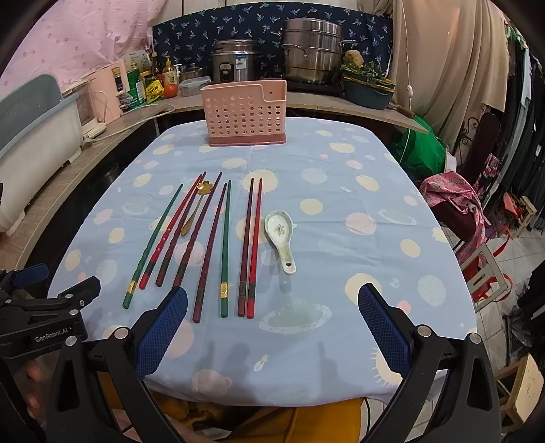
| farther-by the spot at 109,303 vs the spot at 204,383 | 4.5 centimetres |
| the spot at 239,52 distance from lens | 70.2 centimetres |
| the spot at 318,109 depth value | 64.0 centimetres |
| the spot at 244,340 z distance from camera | 18.8 centimetres |
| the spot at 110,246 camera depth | 26.0 centimetres |
